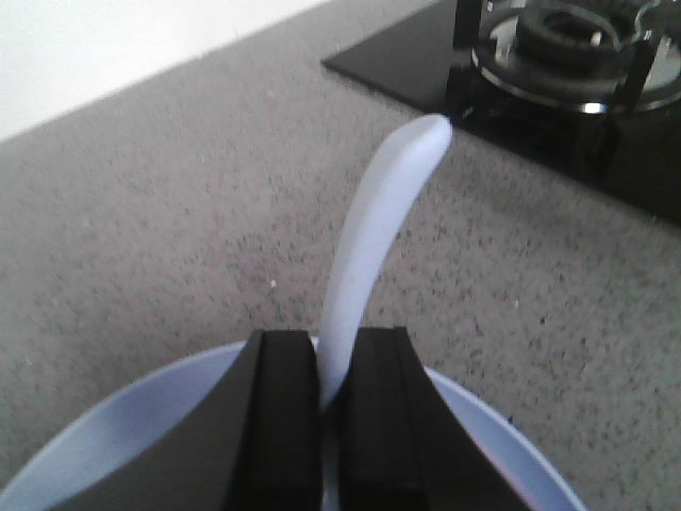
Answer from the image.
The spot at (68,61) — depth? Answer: About 41.8 cm.
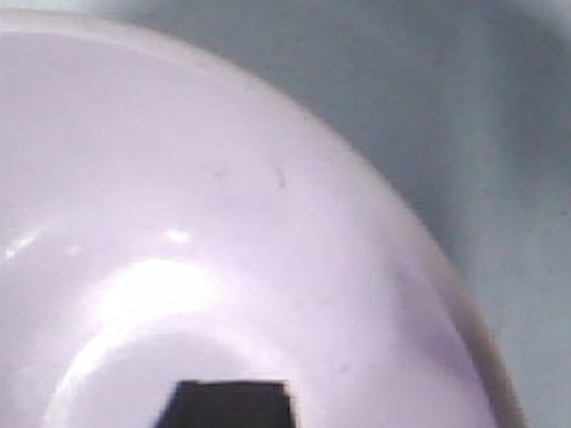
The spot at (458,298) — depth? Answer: About 11.7 cm.
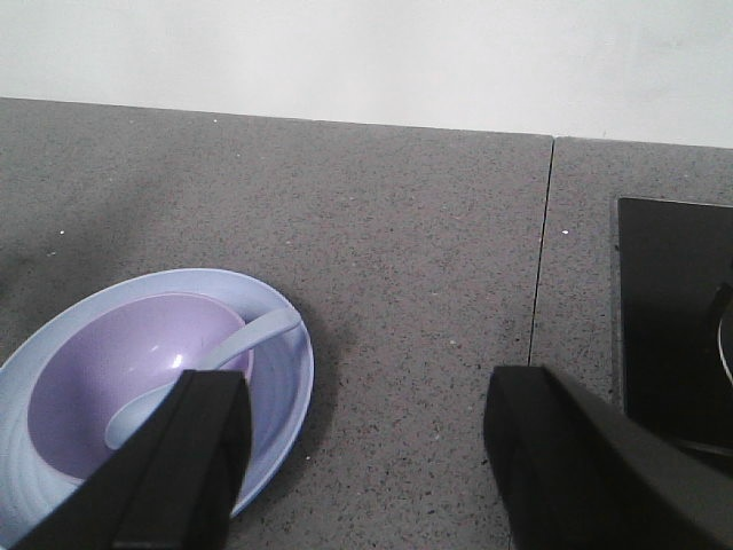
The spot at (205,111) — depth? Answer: About 72.0 cm.
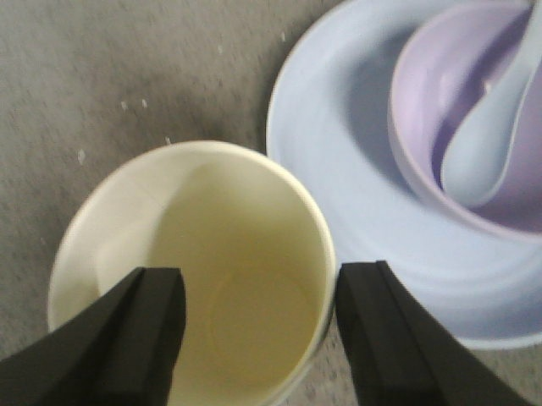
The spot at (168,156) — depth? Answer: About 13.0 cm.
